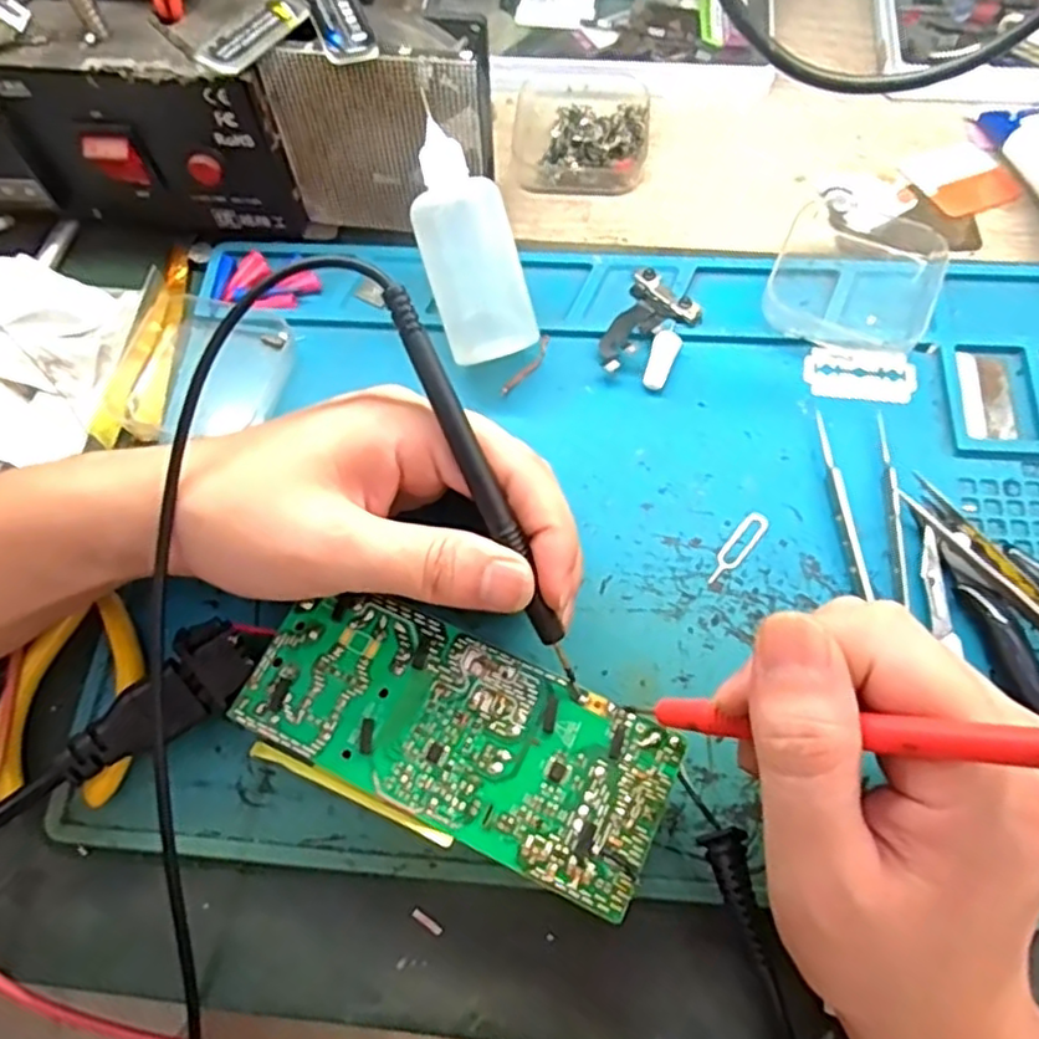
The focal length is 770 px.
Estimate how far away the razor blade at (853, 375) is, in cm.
30.8
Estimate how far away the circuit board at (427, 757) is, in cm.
25.0
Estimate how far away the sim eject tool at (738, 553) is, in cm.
28.3
